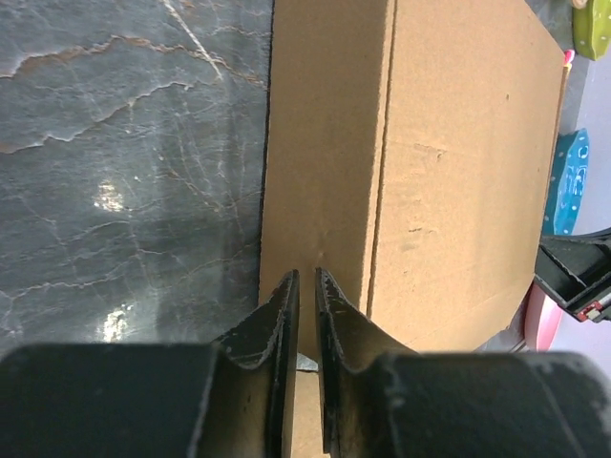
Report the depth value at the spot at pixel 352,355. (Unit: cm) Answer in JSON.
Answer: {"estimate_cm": 7.0}
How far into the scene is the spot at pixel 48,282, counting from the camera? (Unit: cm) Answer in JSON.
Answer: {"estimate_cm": 12.3}
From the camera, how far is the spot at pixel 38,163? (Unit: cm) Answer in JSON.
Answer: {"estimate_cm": 11.6}
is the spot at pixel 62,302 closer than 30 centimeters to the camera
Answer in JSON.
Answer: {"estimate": true}
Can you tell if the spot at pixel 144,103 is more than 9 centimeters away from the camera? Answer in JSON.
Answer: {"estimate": true}
